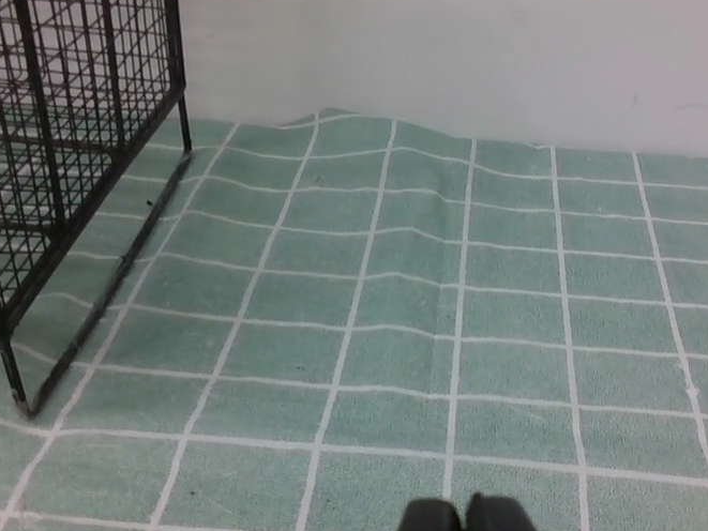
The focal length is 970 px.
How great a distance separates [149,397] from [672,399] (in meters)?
0.208

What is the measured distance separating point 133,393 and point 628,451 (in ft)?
0.630

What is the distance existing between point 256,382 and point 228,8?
261mm

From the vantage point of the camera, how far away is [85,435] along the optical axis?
1.198 feet

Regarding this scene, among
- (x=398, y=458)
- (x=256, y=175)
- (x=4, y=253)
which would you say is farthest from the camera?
(x=256, y=175)

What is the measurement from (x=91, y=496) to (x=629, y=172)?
1.167 feet

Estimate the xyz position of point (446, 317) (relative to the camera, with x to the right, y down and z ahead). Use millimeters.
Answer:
(41, 23, 430)

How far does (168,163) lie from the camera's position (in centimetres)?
54.8

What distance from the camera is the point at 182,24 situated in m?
0.572

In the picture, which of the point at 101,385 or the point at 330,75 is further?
the point at 330,75

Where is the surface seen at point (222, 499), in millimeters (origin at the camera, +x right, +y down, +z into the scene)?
(-45, 81, 337)

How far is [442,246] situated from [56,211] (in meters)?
0.182

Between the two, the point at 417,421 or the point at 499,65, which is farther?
the point at 499,65

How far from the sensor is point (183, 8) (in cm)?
56.8

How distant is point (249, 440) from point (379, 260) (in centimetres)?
13.6

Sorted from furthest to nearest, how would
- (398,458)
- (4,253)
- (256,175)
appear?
(256,175) > (4,253) > (398,458)

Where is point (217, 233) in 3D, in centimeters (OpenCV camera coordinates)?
(-6.7, -1.5, 48.9)

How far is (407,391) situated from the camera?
1.267 feet

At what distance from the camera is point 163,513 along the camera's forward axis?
1.091 ft

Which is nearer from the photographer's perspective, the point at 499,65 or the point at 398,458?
the point at 398,458

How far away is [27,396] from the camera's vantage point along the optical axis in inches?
14.99

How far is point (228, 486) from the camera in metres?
0.342

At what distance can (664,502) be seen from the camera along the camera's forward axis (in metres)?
0.335
